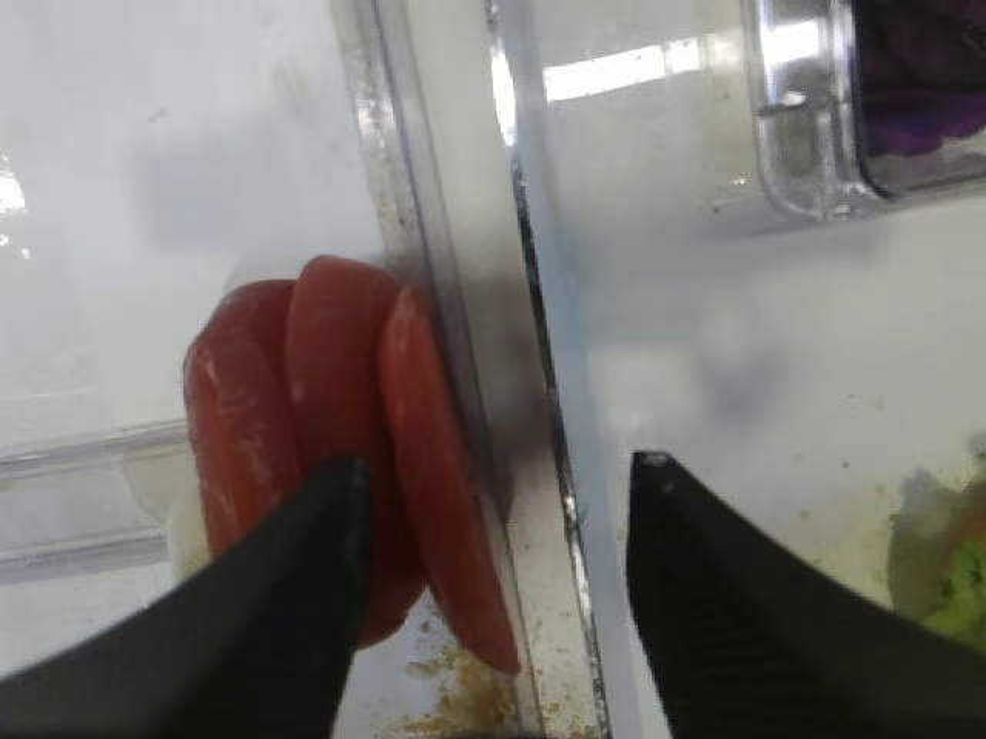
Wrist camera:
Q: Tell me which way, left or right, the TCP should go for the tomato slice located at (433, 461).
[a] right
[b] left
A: [b] left
